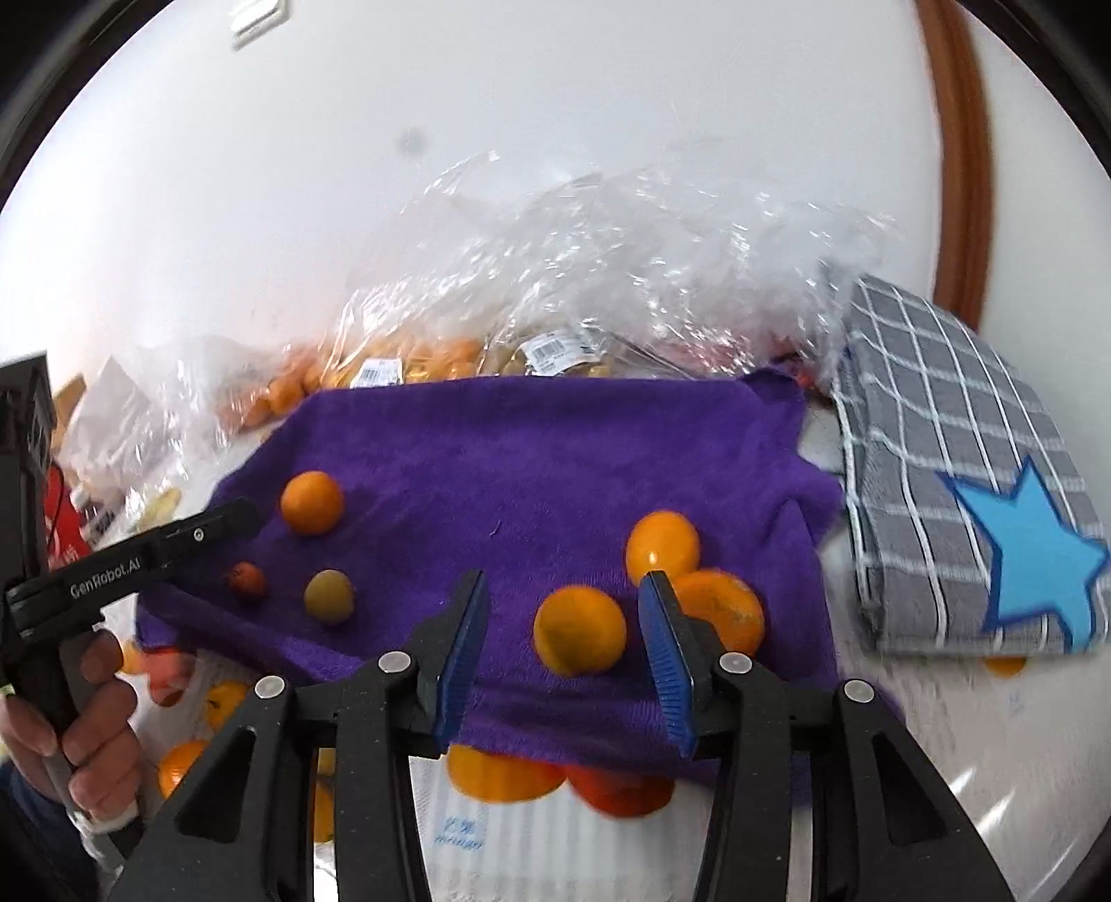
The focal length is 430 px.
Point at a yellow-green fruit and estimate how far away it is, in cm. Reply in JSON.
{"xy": [328, 595], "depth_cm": 16.8}
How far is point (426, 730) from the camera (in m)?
0.061
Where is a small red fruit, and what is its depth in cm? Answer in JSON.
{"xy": [247, 580], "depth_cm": 17.7}
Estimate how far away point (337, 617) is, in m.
0.169
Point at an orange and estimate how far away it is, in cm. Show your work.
Location: (580, 630)
Edges: (532, 631), (628, 631)
Apparent span = 628 − 532 = 96 px
True span ≈ 3.4 cm
Depth = focal length × true span / apparent span = 430 × 3.4 / 96 = 15.2 cm
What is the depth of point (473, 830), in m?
0.108
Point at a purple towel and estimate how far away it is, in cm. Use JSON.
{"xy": [528, 458], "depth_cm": 26.1}
